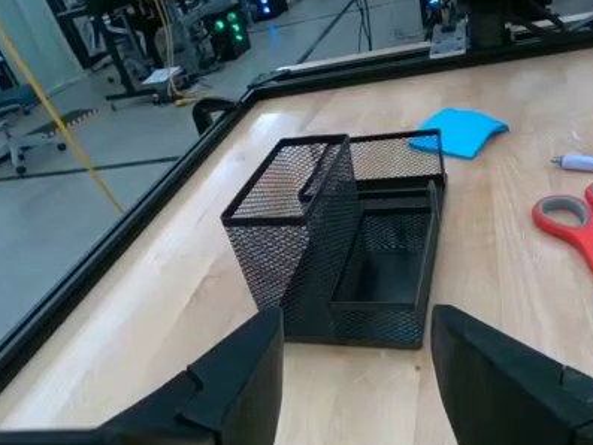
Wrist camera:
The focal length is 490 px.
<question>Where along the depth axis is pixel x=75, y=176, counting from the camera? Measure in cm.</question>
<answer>332.5</answer>
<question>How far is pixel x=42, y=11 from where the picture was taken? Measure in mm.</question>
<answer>5225</answer>
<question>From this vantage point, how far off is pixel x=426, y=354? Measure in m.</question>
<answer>0.282</answer>
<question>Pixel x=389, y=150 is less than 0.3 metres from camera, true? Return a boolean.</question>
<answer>False</answer>
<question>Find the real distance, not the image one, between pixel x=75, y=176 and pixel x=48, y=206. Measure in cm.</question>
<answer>38.2</answer>
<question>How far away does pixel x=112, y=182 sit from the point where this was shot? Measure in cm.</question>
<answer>307.1</answer>
